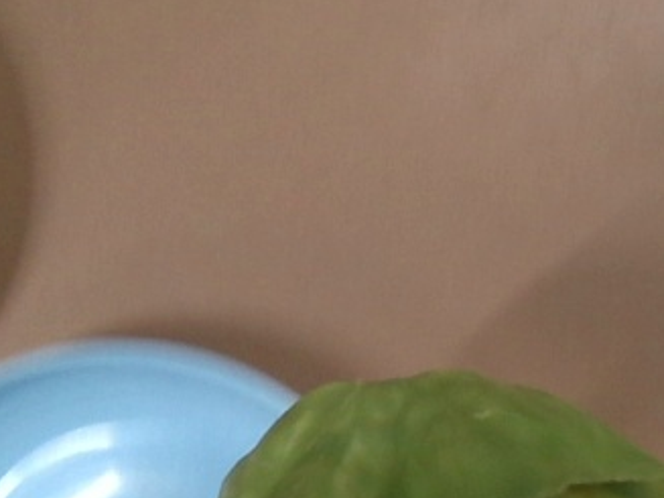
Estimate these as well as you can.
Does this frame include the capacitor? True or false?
False.

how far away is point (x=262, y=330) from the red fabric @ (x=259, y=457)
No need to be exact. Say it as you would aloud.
Can't see any red fabric.

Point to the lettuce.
(x=431, y=476)

